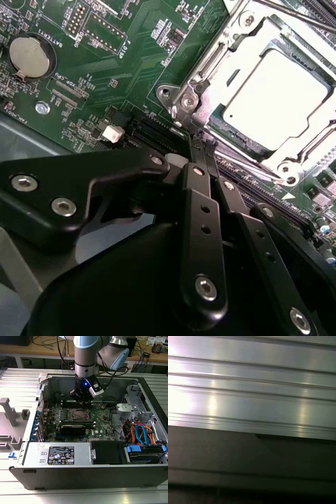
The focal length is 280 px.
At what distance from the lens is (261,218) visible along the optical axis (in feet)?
0.377

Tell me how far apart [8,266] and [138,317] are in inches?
1.47

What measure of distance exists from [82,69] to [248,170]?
110 millimetres

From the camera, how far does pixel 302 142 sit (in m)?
0.151

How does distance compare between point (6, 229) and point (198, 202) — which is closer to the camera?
point (6, 229)

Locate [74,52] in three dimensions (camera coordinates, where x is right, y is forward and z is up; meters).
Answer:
(-0.048, 0.141, 0.059)

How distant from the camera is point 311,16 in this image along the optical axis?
0.125 metres

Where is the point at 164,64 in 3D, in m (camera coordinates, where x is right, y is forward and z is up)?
(-0.002, 0.142, 0.053)

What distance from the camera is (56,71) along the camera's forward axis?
147mm

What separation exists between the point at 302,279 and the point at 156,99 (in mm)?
108

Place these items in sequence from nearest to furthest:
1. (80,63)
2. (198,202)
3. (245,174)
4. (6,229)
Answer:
(6,229) → (198,202) → (80,63) → (245,174)

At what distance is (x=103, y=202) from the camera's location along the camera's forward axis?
97mm

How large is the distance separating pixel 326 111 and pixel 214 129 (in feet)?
0.192

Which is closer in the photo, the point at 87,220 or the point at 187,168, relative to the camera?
the point at 87,220

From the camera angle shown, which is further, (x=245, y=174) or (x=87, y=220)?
(x=245, y=174)

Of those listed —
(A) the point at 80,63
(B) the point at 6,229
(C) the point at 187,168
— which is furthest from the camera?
(A) the point at 80,63

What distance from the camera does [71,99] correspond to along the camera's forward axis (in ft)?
0.505

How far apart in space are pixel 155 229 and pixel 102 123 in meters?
0.090

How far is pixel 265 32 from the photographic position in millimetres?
125

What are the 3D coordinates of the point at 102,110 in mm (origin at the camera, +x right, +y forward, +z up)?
(-37, 156, 32)

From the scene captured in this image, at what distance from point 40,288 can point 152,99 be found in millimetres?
111

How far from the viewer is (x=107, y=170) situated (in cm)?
9.6

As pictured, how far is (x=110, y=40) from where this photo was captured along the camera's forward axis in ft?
0.452
